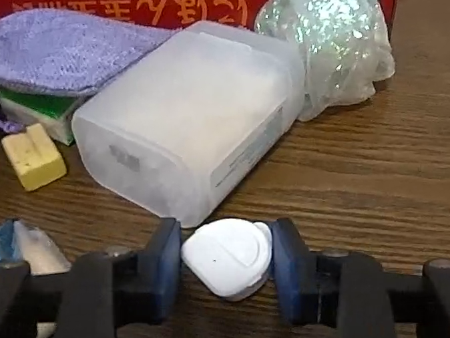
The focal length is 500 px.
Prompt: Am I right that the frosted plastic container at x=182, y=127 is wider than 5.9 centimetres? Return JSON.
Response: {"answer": true}

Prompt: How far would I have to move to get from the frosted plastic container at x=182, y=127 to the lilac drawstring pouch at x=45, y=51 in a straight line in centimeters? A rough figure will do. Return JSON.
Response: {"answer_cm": 9}

